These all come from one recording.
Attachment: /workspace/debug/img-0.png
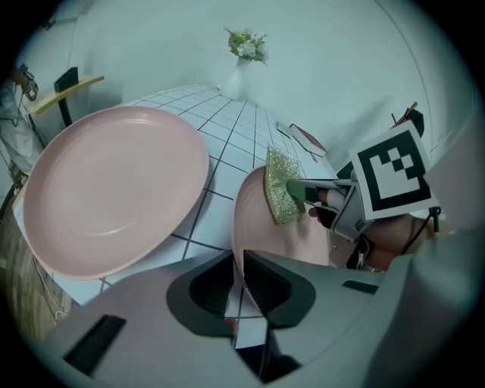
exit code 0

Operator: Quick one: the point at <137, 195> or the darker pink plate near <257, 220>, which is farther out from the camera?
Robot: That's the darker pink plate near <257, 220>.
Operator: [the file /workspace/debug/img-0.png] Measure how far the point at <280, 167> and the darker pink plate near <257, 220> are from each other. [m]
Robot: Estimated: 0.097 m.
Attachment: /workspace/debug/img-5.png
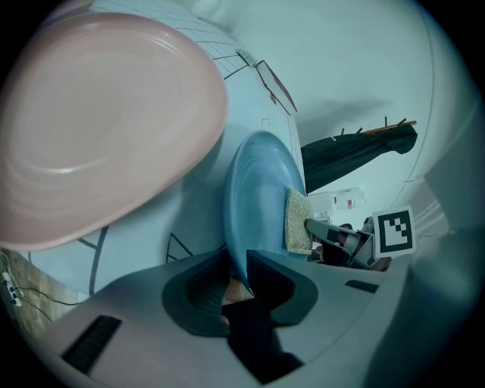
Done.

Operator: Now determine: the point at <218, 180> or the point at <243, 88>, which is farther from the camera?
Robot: The point at <243, 88>, I'd say.
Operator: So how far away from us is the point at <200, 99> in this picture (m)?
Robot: Roughly 0.095 m from the viewpoint.
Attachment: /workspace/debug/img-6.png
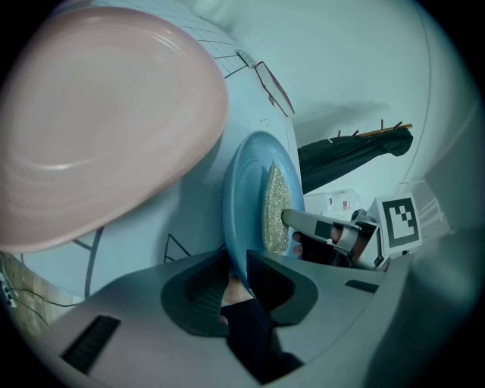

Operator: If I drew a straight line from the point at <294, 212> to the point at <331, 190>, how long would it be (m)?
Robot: Straight line: 1.815 m.
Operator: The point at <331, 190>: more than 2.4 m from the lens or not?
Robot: No
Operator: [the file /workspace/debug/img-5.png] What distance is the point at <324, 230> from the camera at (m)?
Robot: Its depth is about 0.171 m.
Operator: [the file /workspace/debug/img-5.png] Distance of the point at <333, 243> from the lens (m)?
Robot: Estimated at 0.150 m.
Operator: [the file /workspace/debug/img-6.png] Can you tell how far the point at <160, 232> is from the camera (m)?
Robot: I'd say 0.068 m.
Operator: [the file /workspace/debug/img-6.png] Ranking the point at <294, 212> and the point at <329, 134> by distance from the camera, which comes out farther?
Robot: The point at <329, 134> is further away.
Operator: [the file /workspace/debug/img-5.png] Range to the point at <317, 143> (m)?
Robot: 0.676 m or so.
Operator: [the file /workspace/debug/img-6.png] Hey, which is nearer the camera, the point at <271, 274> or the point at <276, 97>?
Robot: That's the point at <271, 274>.
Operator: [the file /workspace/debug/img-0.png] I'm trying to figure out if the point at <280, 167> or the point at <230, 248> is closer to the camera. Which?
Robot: Closer: the point at <230, 248>
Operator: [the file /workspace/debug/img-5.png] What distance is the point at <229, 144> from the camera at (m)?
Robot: 0.138 m or so.
